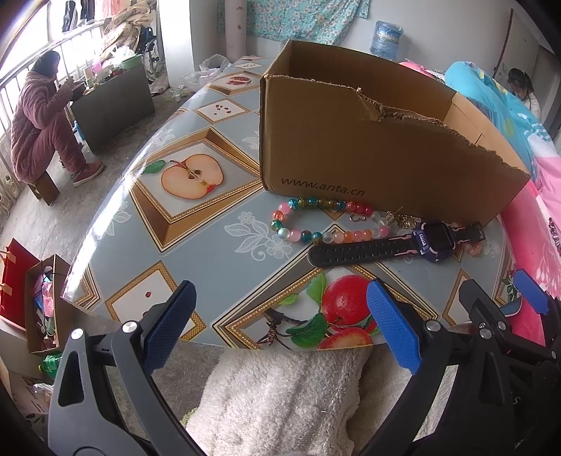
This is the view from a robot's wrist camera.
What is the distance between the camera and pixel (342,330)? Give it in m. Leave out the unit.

0.142

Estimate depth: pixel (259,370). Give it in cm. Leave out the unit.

12.7

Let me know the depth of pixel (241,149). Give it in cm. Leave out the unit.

24.4

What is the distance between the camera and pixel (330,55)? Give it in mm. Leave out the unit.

249

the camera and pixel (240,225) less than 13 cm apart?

Nope

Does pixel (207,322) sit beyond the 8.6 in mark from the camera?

Nope

